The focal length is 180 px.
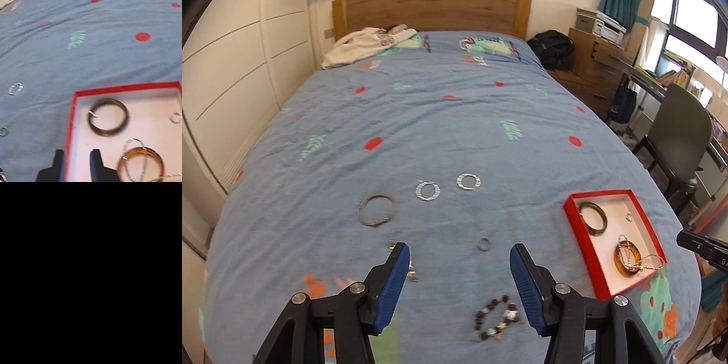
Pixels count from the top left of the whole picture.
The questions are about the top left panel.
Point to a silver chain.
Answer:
(180, 181)

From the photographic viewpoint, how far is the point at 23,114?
37.0 cm

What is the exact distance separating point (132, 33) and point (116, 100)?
10.47 inches

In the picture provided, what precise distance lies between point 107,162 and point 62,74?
24.9cm

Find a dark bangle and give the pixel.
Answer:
[108, 121]

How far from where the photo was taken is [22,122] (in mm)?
358

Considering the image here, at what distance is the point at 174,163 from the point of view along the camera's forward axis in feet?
0.782

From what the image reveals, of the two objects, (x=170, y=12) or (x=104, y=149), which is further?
(x=170, y=12)

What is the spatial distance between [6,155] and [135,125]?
26.3 cm

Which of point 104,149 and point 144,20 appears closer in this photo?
point 104,149

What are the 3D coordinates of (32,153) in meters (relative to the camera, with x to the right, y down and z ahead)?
(-0.109, 0.116, 0.303)

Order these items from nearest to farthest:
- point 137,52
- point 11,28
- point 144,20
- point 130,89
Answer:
point 130,89 → point 137,52 → point 144,20 → point 11,28

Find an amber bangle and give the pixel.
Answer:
[142,169]

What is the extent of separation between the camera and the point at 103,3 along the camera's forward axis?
2.295 feet

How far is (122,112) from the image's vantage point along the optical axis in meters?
0.325

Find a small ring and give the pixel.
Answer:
(175,117)

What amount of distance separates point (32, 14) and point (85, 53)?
535mm

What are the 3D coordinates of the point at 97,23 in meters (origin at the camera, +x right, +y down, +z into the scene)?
(0.027, -0.235, 0.584)

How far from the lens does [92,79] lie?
1.311ft

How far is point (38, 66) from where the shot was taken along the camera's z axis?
1.577 ft

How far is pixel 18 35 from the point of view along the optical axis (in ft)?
2.220
